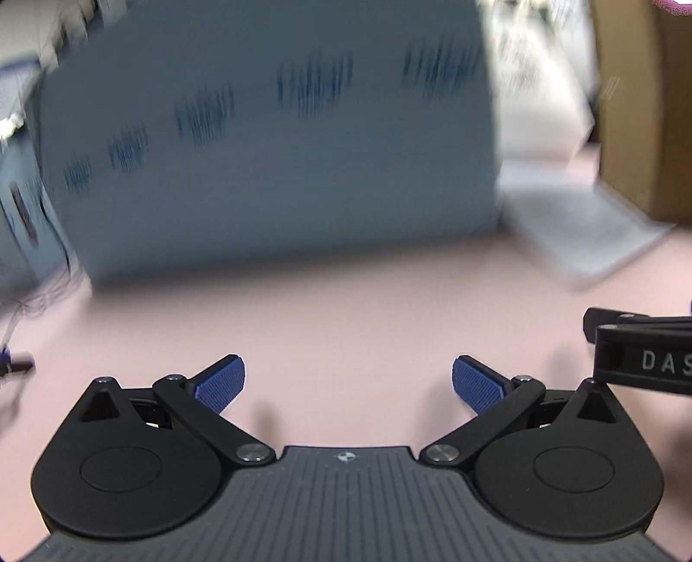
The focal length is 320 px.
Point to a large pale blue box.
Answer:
[268,143]

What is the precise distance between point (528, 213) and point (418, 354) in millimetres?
221

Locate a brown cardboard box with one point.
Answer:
(645, 108)

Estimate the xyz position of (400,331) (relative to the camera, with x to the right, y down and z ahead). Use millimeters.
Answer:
(32, 30, 192)

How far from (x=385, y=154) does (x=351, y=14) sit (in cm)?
10.7

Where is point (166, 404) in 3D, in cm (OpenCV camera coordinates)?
(-5.2, 3.5, 7.7)

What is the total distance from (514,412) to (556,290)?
16.4 cm

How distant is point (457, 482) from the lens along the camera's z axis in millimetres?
51

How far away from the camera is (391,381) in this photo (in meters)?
0.16

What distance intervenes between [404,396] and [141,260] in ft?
0.96

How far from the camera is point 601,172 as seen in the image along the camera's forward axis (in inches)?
12.04

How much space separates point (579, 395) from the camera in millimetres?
76

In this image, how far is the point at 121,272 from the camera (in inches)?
11.95

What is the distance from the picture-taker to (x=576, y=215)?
28.1 centimetres

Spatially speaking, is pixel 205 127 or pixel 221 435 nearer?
pixel 221 435

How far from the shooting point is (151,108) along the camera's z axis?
19.8cm

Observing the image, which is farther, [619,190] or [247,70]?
[619,190]

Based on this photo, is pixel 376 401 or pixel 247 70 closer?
pixel 376 401

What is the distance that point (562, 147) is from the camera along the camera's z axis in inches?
15.34
